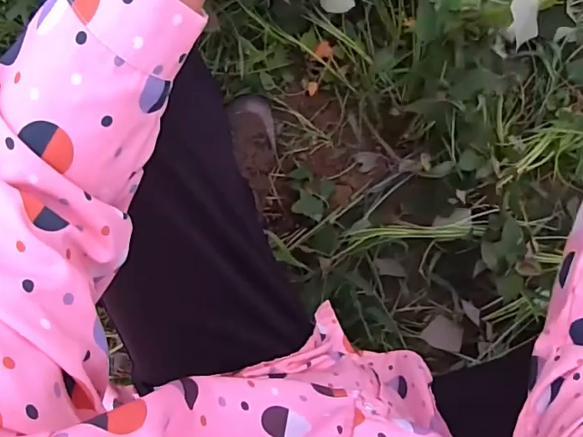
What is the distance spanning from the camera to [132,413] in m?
0.18

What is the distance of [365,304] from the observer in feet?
2.24

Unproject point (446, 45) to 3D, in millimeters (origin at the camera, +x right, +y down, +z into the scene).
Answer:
(165, -194, 533)

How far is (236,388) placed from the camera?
297 millimetres

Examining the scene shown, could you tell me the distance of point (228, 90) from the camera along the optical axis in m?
0.70

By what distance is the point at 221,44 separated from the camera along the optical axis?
65.8 centimetres

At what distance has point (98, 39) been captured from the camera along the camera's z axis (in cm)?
21.1

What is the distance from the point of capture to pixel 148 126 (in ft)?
0.86

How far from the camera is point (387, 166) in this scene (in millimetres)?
733

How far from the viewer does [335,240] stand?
0.69m
